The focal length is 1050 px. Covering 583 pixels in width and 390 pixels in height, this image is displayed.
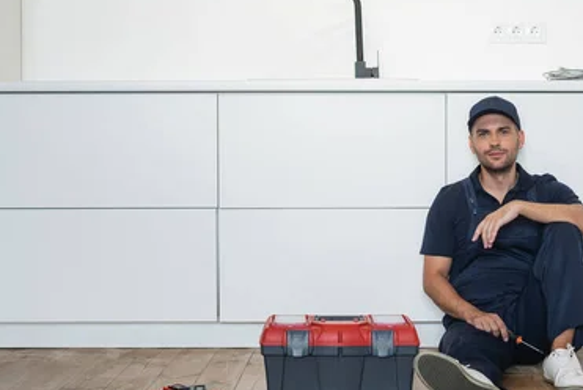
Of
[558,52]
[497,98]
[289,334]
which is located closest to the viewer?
[289,334]

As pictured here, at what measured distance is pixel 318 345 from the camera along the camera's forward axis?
2.85 metres

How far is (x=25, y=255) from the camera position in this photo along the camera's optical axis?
3.78 m

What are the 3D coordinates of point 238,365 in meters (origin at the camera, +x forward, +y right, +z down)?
(3.46, -0.17, 0.56)

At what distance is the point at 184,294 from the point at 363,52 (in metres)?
1.30

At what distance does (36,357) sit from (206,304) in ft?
1.98

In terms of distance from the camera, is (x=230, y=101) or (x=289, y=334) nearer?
(x=289, y=334)

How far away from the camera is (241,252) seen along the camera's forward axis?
3740 mm

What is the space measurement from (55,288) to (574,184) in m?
1.88

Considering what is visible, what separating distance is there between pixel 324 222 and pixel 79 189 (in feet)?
2.88

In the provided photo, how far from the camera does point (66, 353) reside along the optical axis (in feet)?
12.2

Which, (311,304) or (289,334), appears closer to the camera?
(289,334)

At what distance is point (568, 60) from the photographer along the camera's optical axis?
14.0 feet

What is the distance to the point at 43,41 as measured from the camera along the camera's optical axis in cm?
440

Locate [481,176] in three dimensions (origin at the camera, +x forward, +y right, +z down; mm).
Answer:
(3485, 638, -61)

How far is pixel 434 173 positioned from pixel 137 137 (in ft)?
3.49

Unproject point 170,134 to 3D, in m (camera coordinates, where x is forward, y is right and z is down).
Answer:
(3.75, -0.43, -0.22)

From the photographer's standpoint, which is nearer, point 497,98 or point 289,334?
point 289,334

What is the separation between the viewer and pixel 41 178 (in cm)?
376

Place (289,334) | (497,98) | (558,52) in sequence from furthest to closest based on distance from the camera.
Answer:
(558,52) > (497,98) > (289,334)

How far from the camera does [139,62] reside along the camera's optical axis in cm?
439

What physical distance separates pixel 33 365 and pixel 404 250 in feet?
4.32

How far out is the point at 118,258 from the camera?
12.3 feet
